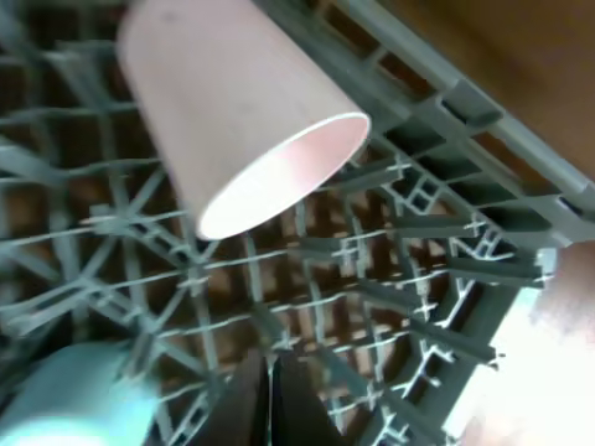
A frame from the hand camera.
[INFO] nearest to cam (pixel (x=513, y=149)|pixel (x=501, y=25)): Pixel (x=513, y=149)
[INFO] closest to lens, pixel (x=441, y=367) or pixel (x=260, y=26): Pixel (x=260, y=26)
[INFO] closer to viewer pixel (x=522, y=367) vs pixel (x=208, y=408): Pixel (x=208, y=408)
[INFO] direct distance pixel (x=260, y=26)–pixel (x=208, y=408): 226 mm
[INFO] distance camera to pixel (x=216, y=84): 135 mm
